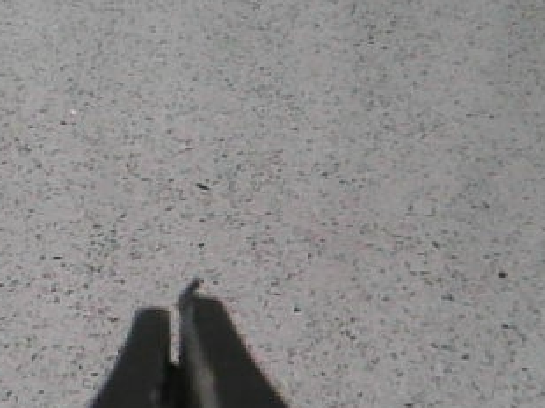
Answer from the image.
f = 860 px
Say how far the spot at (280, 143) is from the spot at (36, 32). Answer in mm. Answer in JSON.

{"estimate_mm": 153}

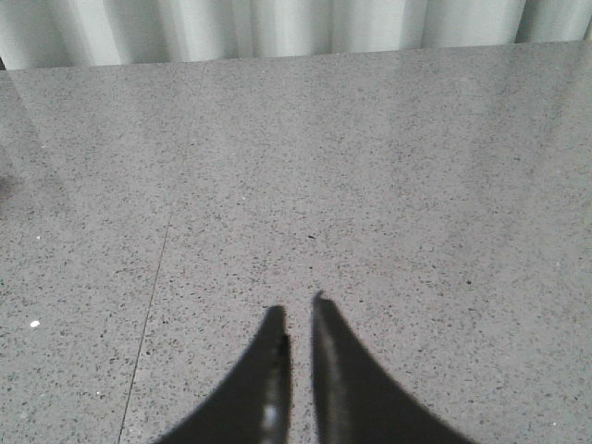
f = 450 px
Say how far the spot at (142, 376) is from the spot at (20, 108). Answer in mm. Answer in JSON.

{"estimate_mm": 416}

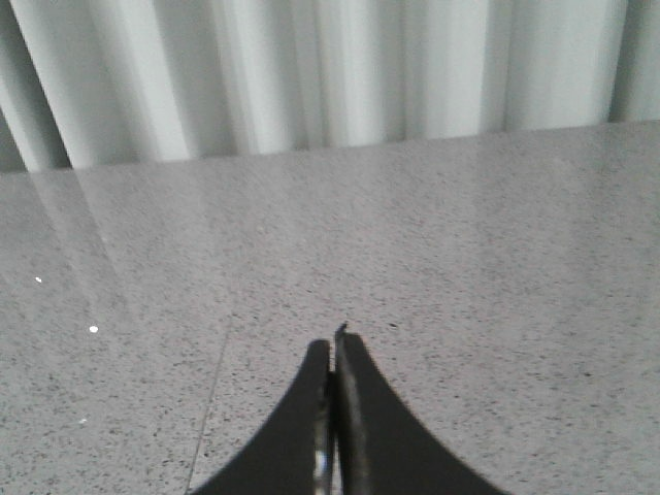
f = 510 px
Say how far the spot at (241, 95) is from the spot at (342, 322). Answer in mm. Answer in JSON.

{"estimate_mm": 385}

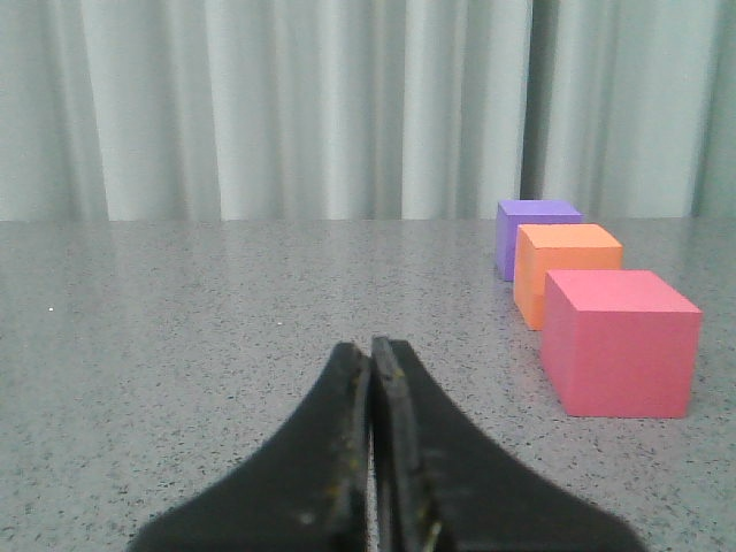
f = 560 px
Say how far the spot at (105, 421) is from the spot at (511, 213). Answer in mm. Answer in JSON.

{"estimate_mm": 337}

